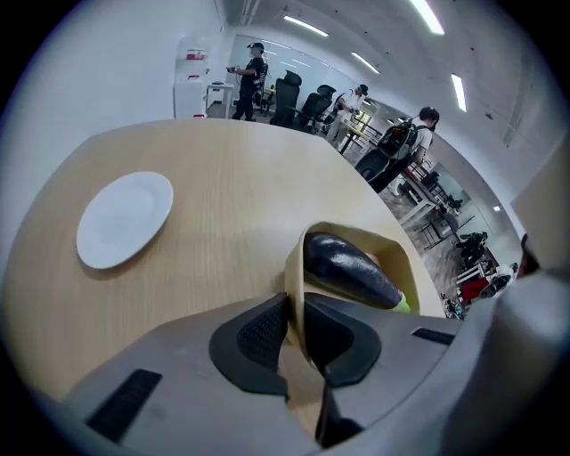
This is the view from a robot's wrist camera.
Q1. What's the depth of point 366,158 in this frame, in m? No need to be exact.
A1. 1.34

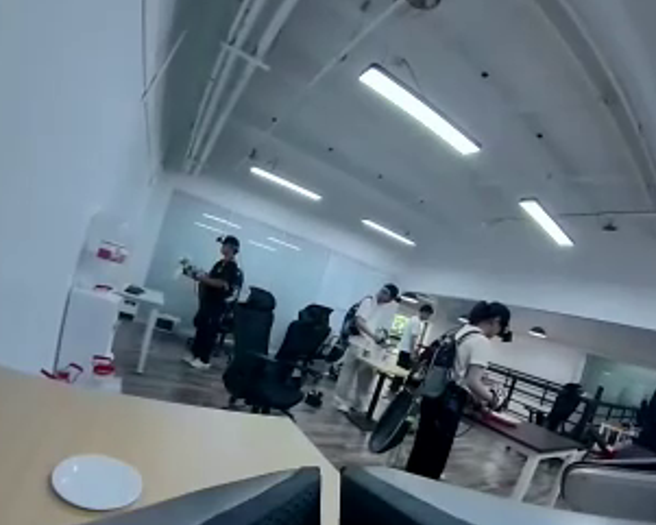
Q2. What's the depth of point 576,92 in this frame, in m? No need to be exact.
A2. 2.41

